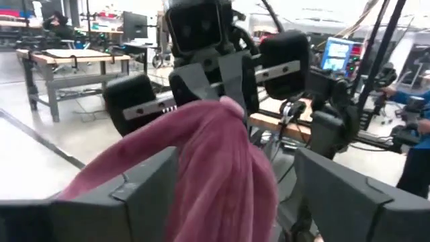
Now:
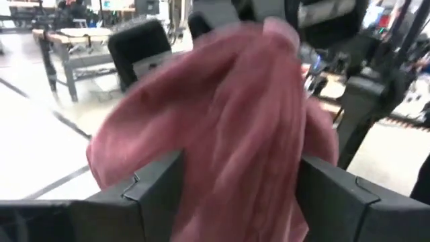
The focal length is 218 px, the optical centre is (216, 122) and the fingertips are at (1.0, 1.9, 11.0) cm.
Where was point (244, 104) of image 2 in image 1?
[205, 156]
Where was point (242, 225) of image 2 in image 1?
out of view
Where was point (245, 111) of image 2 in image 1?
[207, 161]
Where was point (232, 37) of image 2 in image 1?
[196, 106]
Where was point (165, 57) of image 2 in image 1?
[150, 103]
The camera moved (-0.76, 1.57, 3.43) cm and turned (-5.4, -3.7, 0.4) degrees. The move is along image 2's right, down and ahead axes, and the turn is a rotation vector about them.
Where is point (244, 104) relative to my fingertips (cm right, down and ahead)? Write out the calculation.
Match in image 1: (205, 156)
Lens distortion: small
Corrected for the turn = (205, 156) rotated by (5.4, 3.7, -0.4) degrees = (219, 135)
Parallax in y = 135 - 104 = 31 px
Pixels from centre = 135 - 122 = 13 px
Depth = (focal length × move down - pixels from centre × move ahead) / parallax = (218 × 1.57 - 13 × 3.43) / 31 = (342.26 - 44.59) / 31 = 297.67 / 31 = 9.6 cm
Right of the camera = (x - centre x) × depth / focal length = (244 - 216) × 9.6 / 218 = 1.2 cm
Down from the camera = (y - centre y) × depth / focal length = (104 - 122) × 9.6 / 218 = -0.8 cm
Offset = (right, down, depth) - fingertips = (1.2, -0.8, 9.6) - (1.0, 1.9, 11.0) = (0.2, -2.7, -1.4) cm
If I closed now, would that point be between the fingertips? no
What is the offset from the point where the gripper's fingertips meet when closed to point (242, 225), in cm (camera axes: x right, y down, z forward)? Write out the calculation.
Match in image 1: out of view, so can't triangulate
Depth by eye ≈ 9.0 cm
Right of the camera = (x - centre x) × depth / focal length = (242 - 216) × 9.0 / 218 = 1.1 cm
Down from the camera = (y - centre y) × depth / focal length = (225 - 122) × 9.0 / 218 = 4.3 cm
Offset = (right, down, depth) - fingertips = (1.1, 4.3, 9.0) - (1.0, 1.9, 11.0) = (0.1, 2.4, -2.0) cm
If I closed now, would that point be between the fingertips? maybe
